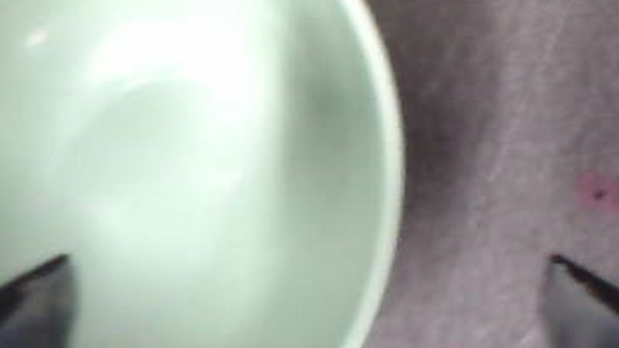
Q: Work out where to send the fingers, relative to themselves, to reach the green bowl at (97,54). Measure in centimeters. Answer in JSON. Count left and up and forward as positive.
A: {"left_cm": 5.6, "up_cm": 1.6, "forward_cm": 8.3}
